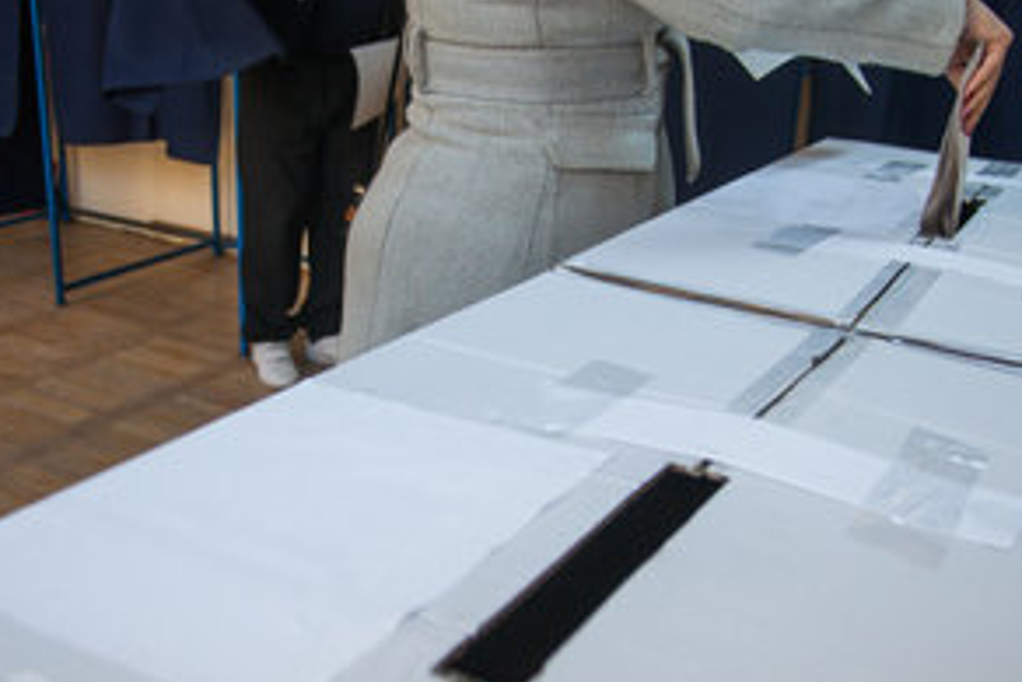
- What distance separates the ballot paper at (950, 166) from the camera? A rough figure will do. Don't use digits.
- One hundred fifty-six centimetres
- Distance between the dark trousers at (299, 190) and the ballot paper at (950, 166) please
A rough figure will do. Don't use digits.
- One hundred seventy-nine centimetres
